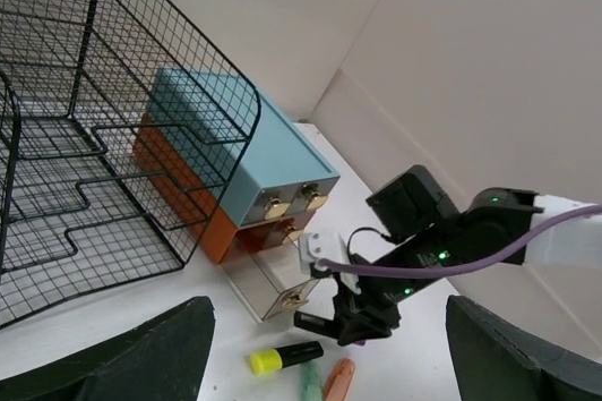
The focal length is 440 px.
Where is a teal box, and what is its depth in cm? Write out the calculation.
Pixel: (284, 177)
Endpoints: (168, 68), (299, 212)
Span in pixels = sqrt((299 - 168)^2 + (212 - 68)^2) = 195 px
Real span ≈ 25.3 cm
Distance from the camera = focal length * real span / span in pixels = 440 * 25.3 / 195 = 57.1 cm
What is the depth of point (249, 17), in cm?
75.2
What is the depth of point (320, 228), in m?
0.788
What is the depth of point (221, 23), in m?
0.728
